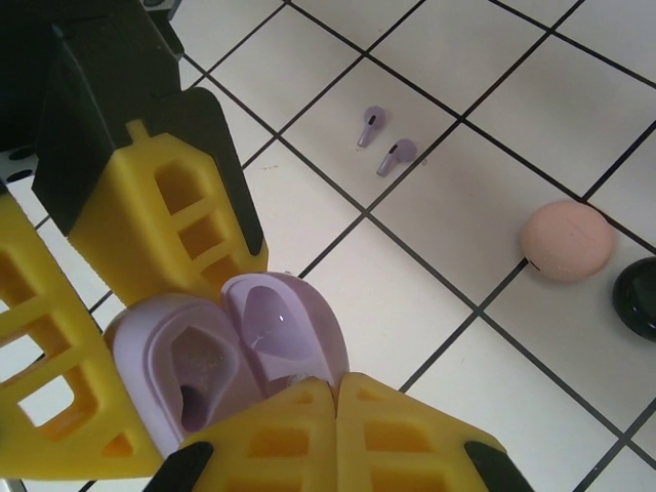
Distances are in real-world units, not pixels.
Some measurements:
The spot at pixel (x=505, y=319) and the spot at pixel (x=633, y=288) sit about 7.0cm from each other.
The camera's distance to the spot at pixel (x=304, y=319) comes out to 8.0cm.
Of the pair the spot at pixel (x=301, y=396) and the spot at pixel (x=633, y=288), the one farther out is the spot at pixel (x=633, y=288).
Measured from the camera, the closer of the spot at pixel (x=505, y=319) and the spot at pixel (x=122, y=268) is the spot at pixel (x=122, y=268).
